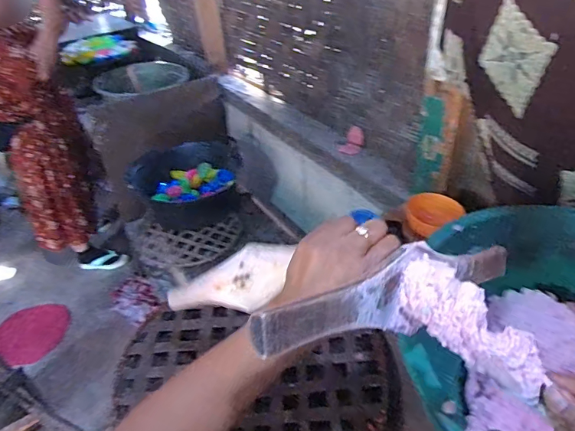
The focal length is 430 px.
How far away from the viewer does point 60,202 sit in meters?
1.985

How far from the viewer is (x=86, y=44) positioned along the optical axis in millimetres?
2257

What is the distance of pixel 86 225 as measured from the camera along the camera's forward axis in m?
2.158

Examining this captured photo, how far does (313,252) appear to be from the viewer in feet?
1.242

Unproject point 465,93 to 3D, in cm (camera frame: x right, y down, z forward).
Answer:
(35.8, -24.9, 86.2)

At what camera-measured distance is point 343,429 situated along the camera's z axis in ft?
1.881

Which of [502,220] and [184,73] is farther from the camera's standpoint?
[184,73]

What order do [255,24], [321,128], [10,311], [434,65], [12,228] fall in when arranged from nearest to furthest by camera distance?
[434,65]
[321,128]
[255,24]
[10,311]
[12,228]

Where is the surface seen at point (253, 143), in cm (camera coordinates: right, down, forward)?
(-14.8, -31.7, 184.5)

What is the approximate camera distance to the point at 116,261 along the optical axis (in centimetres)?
223.8

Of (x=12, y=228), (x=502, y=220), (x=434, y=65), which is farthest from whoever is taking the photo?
(x=12, y=228)

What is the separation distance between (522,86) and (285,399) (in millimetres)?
639

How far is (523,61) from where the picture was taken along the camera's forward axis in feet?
2.361

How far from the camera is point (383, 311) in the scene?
33.2cm

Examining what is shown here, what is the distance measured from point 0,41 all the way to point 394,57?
1419 mm

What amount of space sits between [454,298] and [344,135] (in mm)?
1175

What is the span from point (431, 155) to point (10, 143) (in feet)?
5.436

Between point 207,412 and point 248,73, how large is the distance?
6.146ft

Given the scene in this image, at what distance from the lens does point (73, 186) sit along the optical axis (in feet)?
6.610

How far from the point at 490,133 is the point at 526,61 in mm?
144

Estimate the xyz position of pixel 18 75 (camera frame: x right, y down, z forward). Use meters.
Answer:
(-0.972, -0.509, 1.500)

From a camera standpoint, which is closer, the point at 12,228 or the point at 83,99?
the point at 83,99

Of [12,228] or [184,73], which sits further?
[12,228]
